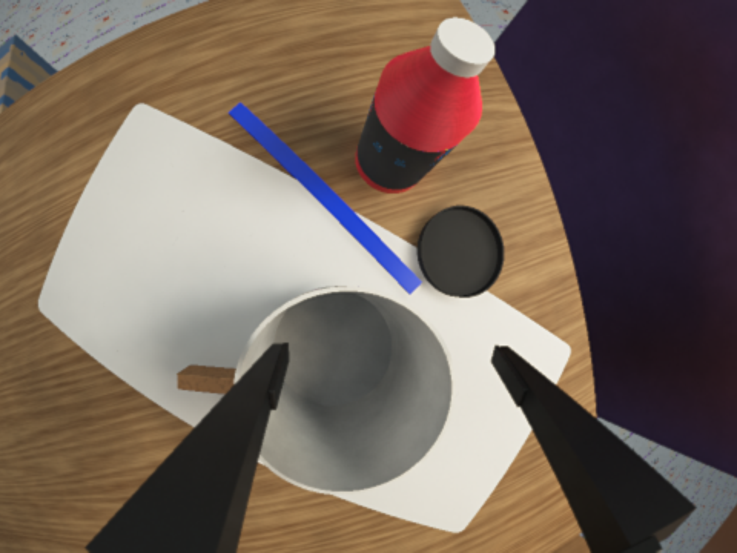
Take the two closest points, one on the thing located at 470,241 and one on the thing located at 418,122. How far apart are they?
33 millimetres
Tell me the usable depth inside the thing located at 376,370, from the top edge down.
139 millimetres
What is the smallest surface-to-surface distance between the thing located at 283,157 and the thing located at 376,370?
28 millimetres
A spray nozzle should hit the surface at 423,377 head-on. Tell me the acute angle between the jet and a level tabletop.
0 deg
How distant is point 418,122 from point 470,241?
167 millimetres
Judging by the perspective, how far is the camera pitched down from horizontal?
81 deg
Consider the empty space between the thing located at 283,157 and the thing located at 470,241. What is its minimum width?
6 millimetres
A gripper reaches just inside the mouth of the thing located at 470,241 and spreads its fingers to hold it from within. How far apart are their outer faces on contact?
83 millimetres
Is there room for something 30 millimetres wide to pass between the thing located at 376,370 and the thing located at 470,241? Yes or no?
Yes
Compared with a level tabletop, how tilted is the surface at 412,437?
90 deg
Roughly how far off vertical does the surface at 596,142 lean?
0 deg
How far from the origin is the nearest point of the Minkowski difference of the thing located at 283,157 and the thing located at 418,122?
29 millimetres
